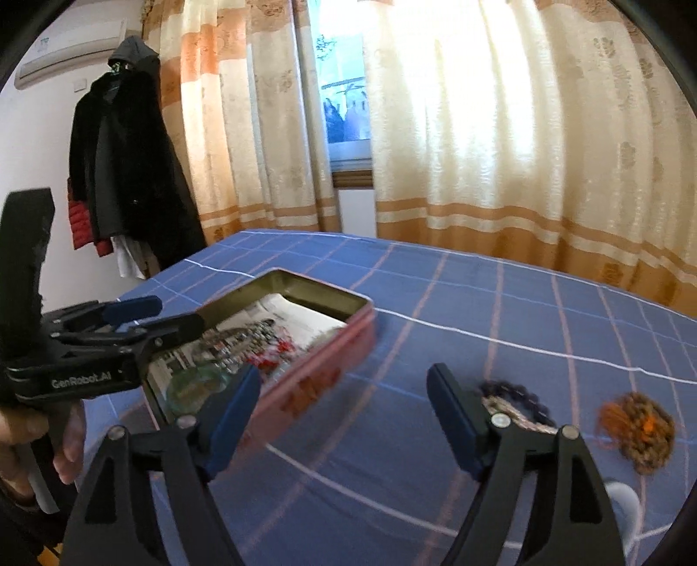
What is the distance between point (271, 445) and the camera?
0.542 ft

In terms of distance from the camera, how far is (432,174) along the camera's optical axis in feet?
1.96

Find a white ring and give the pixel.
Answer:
(627, 496)

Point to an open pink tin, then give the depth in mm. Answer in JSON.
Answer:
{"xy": [314, 383], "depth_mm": 187}

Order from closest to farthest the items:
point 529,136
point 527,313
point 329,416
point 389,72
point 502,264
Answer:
1. point 329,416
2. point 527,313
3. point 502,264
4. point 529,136
5. point 389,72

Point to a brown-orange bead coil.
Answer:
(641, 430)

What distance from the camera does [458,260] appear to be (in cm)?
36.8

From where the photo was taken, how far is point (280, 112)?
677 millimetres

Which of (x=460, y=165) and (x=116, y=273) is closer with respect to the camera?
(x=460, y=165)

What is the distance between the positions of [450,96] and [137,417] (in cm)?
83.2

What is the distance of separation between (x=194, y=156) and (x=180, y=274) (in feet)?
2.66

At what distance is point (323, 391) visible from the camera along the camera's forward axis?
0.656 feet

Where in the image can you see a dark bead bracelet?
[518,396]

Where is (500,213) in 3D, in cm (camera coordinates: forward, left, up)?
(59.7, -43.2, 22.6)

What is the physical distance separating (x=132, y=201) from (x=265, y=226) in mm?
574

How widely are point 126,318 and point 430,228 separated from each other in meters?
0.69

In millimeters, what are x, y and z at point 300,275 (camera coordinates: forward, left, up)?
(288, 43, 24)

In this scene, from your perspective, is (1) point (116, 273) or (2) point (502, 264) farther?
(1) point (116, 273)

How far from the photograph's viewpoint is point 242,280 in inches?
15.47

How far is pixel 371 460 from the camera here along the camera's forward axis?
5.91 inches

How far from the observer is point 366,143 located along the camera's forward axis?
0.83 m
